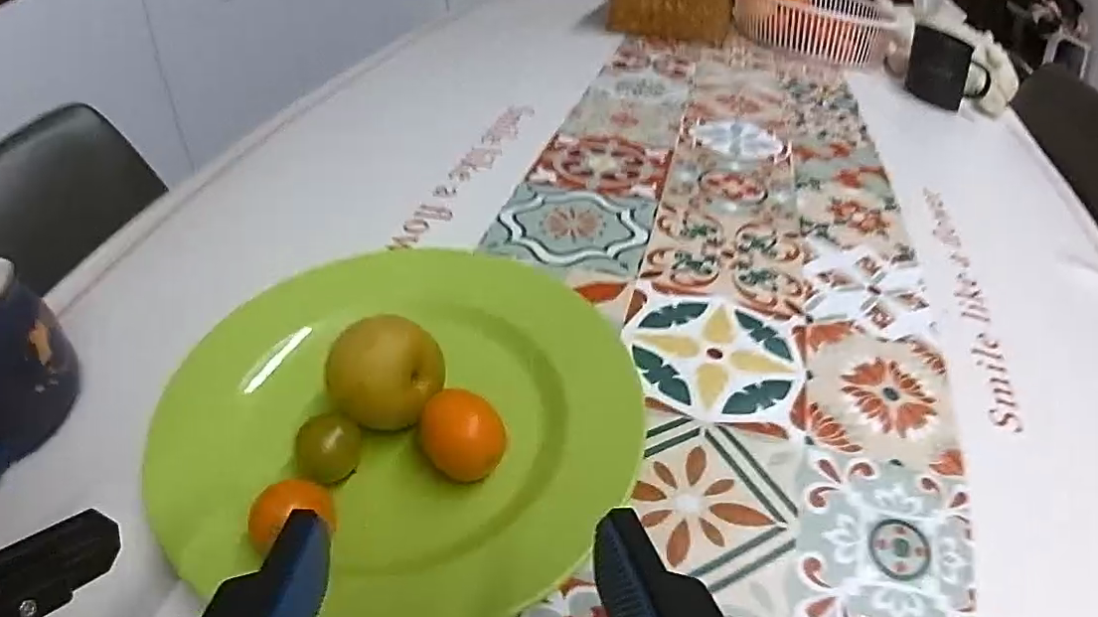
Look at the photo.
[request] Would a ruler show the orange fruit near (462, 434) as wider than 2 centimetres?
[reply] yes
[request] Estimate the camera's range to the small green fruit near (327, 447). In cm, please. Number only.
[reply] 23.8
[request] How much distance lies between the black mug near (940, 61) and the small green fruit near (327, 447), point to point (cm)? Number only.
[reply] 79.9
